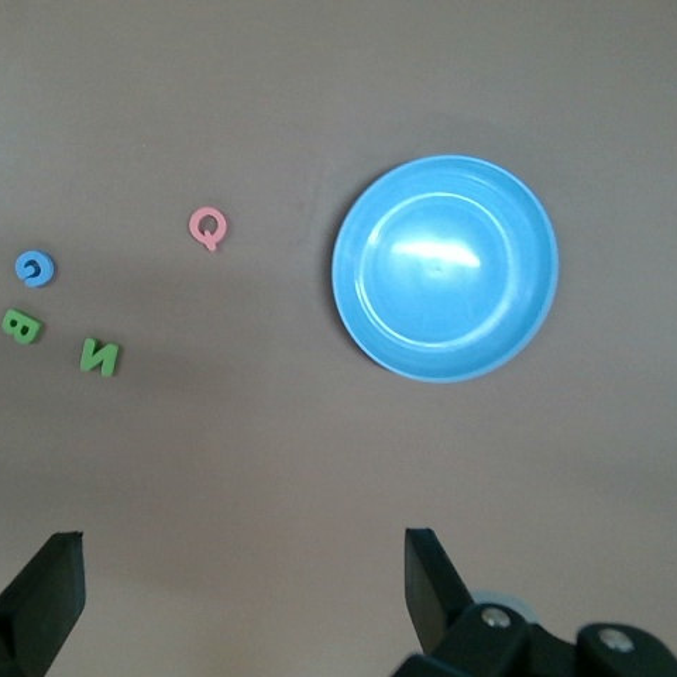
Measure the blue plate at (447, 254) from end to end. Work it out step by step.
True span ≈ 19.6 cm
Edges: (445, 157), (445, 381)
Span in pixels = 381 - 157 = 224 px
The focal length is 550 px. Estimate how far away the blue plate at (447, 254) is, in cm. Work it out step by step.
Depth = focal length · true span / span in pixels = 550 · 19.6 / 224 = 48.1 cm
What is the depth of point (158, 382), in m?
0.515
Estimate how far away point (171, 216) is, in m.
0.491
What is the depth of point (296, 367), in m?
0.514
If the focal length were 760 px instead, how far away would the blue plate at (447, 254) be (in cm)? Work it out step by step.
Depth = focal length · true span / span in pixels = 760 · 19.6 / 224 = 66.5 cm
